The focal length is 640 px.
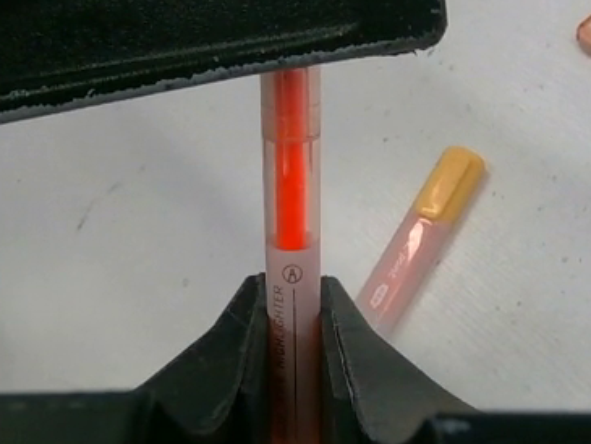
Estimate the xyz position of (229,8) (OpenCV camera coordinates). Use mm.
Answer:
(-9, -29, 85)

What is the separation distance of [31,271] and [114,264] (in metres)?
0.07

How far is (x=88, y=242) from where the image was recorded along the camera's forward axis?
1.366 feet

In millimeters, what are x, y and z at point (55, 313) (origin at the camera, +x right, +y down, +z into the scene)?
(-151, 57, 403)

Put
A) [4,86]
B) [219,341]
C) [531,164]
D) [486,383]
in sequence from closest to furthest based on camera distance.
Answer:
[4,86], [219,341], [486,383], [531,164]

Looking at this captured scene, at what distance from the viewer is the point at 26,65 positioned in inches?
3.32

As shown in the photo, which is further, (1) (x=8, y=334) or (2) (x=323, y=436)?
(1) (x=8, y=334)

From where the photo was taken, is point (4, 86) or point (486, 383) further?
point (486, 383)

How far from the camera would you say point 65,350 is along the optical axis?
0.39 metres

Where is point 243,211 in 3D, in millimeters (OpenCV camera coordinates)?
(-31, -7, 383)

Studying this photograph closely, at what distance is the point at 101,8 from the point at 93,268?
1.129 ft

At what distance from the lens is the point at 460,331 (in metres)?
0.31

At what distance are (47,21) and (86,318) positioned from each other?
0.34 metres

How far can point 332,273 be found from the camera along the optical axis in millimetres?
347

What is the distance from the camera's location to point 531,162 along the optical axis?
332 millimetres

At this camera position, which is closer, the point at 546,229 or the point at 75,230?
the point at 546,229

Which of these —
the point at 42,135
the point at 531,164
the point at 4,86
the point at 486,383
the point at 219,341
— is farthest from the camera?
the point at 42,135

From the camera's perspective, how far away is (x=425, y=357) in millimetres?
313

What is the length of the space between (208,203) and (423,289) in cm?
14.4

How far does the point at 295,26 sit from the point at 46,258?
1.245ft

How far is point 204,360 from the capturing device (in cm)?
9.6

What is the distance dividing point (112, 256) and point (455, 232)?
213mm

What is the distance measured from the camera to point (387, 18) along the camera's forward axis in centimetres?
8.7
